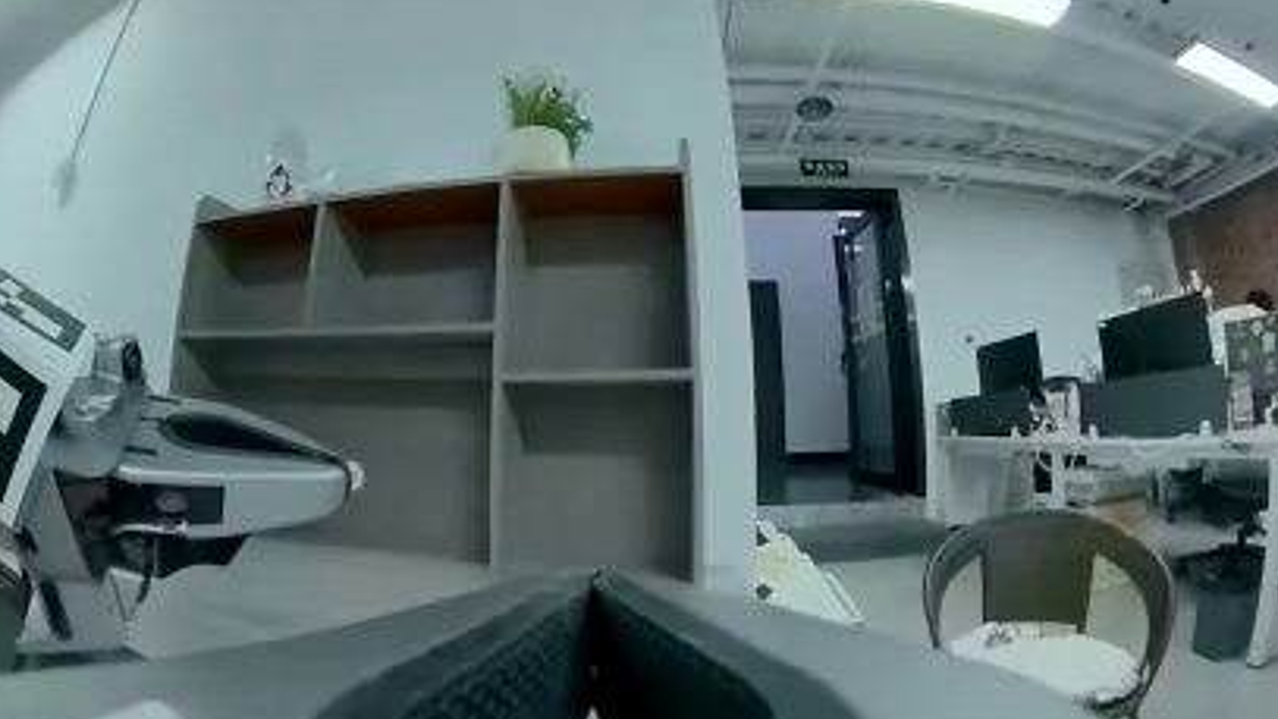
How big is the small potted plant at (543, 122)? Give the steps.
Real size ≈ 12.0 cm
Edges: (511, 124), (590, 121)
Apparent size = √((590 - 511)² + (124 - 121)²) = 79 px
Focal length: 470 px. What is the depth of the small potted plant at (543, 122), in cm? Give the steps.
Depth = focal length × real size / apparent size = 470 × 12.0 / 79 = 71.4 cm
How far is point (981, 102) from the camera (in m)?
2.26
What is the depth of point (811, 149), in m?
3.10
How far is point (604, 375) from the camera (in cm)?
59.0
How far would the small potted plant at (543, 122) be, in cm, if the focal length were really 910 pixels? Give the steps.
Depth = focal length × real size / apparent size = 910 × 12.0 / 79 = 138.2 cm
